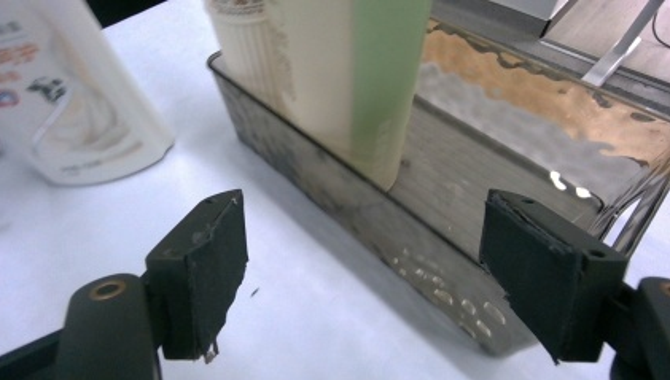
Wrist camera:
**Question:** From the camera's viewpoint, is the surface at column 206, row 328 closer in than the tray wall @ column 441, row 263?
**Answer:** yes

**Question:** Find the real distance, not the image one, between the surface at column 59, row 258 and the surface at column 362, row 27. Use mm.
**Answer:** approximately 257 millimeters

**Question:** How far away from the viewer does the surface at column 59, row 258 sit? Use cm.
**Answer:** approximately 24.2 centimeters

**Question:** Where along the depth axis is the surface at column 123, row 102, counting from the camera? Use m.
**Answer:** approximately 0.239 meters

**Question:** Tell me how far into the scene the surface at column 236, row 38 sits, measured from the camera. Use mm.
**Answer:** approximately 200 millimeters

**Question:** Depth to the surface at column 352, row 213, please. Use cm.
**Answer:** approximately 21.6 centimeters

